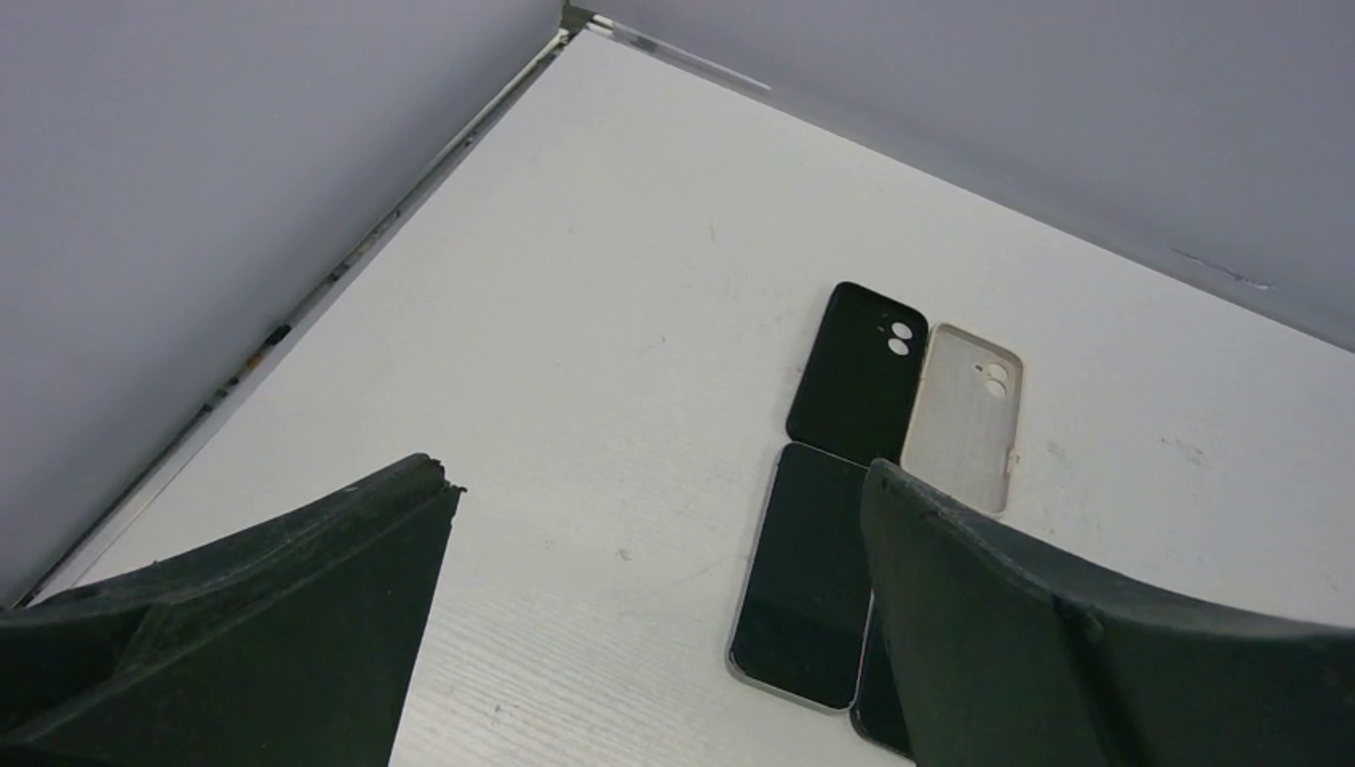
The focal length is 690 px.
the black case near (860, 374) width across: 7.8 cm
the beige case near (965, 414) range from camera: 48.4 cm
